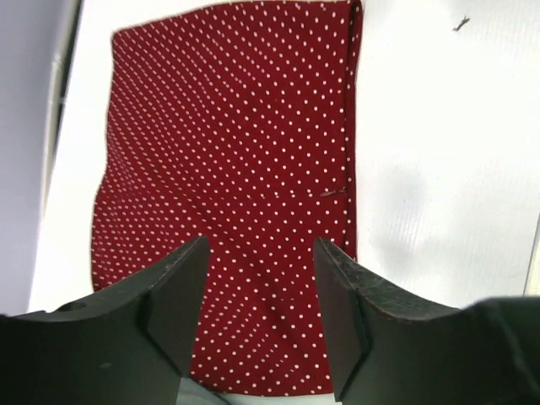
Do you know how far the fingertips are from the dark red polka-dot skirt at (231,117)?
Something like 25.1 centimeters.
